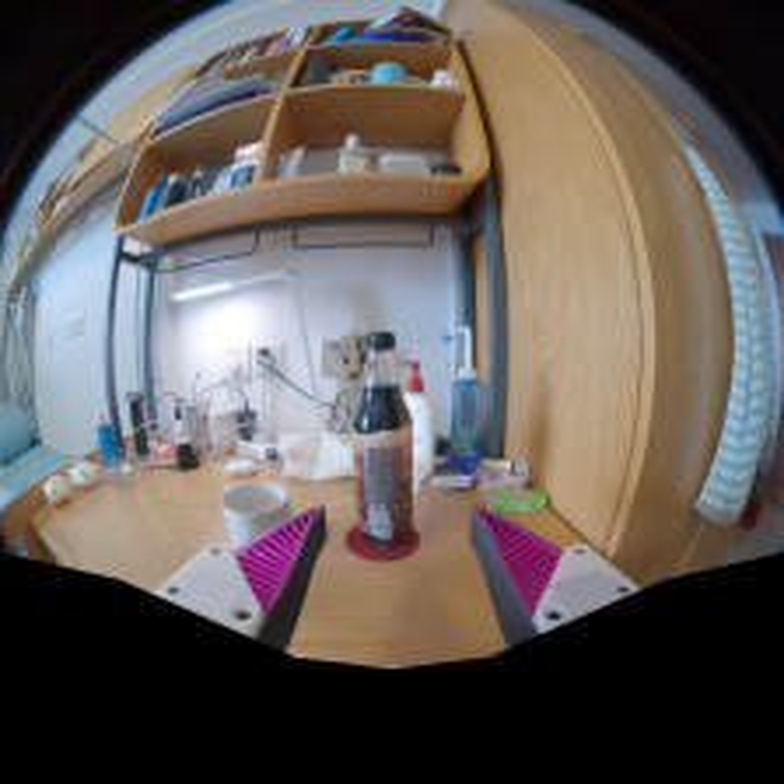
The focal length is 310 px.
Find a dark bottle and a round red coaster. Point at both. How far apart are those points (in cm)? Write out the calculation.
Dark bottle: at (383, 425), depth: about 30.1 cm
Round red coaster: at (358, 544), depth: about 32.9 cm
Difference across the image: about 15.1 cm
Depth difference = 32.9 - 30.1 = 2.8 cm
Straight-line distance = sqrt(difference across the image^2 + depth difference^2) = sqrt(15.1^2 + 2.8^2) = 15.4 cm
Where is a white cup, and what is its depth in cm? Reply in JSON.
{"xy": [250, 516], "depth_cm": 26.5}
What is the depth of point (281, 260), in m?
0.686
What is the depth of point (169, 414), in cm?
70.9
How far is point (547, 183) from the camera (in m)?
0.323
